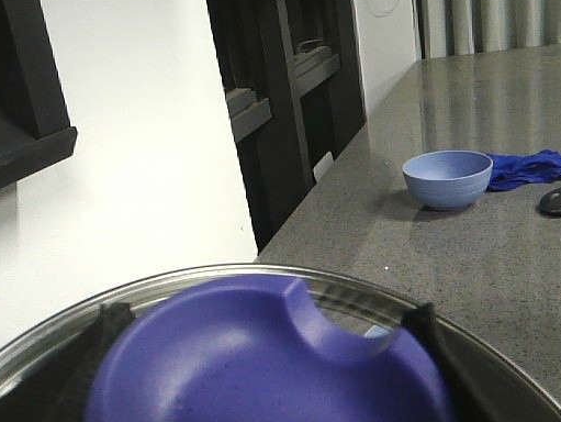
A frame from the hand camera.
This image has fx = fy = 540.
Give me the depth of the spot at pixel (266, 399). Its depth is about 0.091 meters.
How far do you reckon the spot at pixel (215, 395) is from the spot at pixel (549, 184)? It comes to 0.998 meters.
So how far away from us is the spot at pixel (380, 377) in this picture? About 0.090 meters from the camera.
Could you figure out which of the spot at pixel (549, 184) and the spot at pixel (215, 395) is farther away? The spot at pixel (549, 184) is further away.
